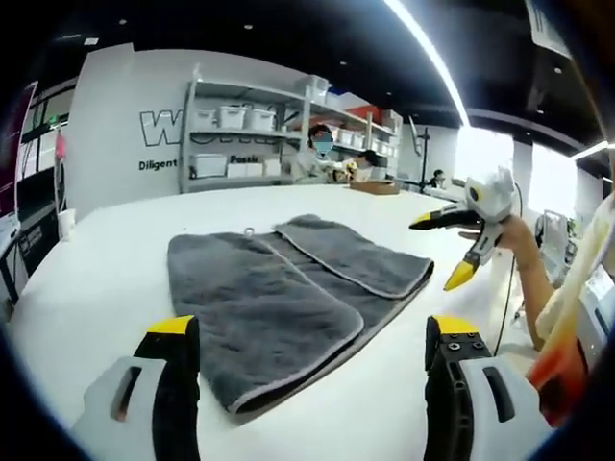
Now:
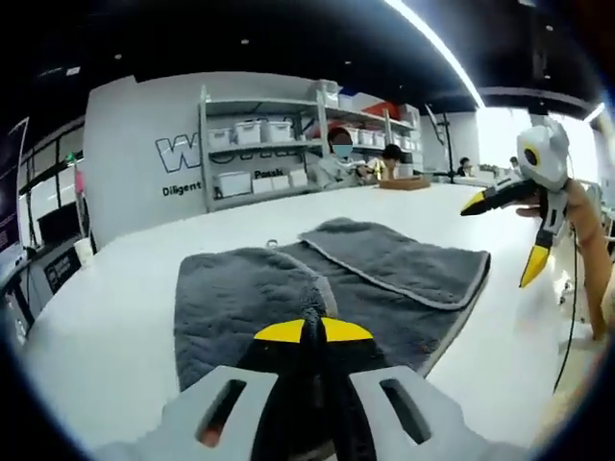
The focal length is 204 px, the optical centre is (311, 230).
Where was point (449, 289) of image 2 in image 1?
[392, 283]
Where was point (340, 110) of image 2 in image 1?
[325, 107]
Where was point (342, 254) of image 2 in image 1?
[309, 246]
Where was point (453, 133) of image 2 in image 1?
[431, 145]
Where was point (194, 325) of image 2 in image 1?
[188, 295]
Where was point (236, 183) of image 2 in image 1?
[212, 165]
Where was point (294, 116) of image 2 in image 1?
[279, 106]
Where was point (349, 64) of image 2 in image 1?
[343, 65]
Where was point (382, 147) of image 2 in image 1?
[359, 148]
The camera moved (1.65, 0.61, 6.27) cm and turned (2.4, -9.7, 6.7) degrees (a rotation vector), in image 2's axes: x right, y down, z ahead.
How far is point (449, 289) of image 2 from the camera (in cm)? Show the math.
Match in image 1: (392, 283)
Lens distortion: too large to triangulate
Depth by eye: about 18.3 cm
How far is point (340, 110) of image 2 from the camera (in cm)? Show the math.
Match in image 1: (325, 107)
Lens distortion: too large to triangulate
Depth by eye: about 255.9 cm
